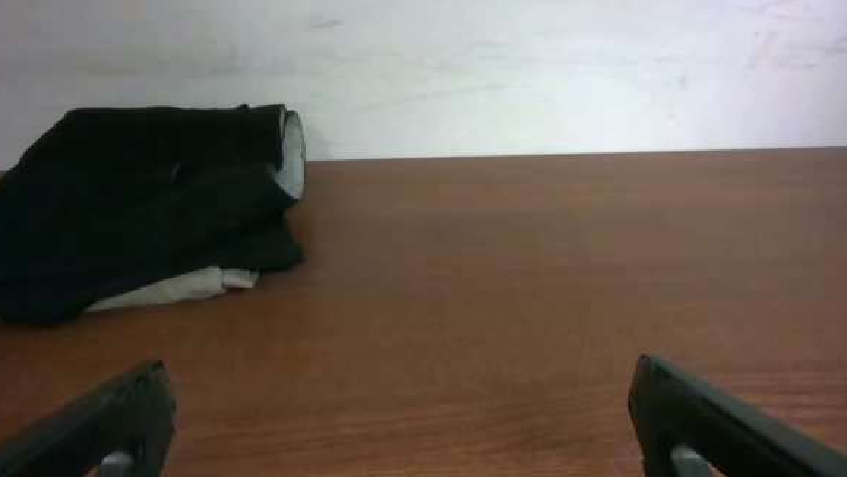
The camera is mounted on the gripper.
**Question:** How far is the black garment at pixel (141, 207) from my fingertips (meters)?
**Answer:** 0.347 meters

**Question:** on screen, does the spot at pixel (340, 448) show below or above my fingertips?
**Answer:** below

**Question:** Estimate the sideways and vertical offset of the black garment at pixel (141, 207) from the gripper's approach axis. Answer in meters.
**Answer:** left by 0.208 meters, then down by 0.086 meters

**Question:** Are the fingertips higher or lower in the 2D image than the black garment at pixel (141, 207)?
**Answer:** lower

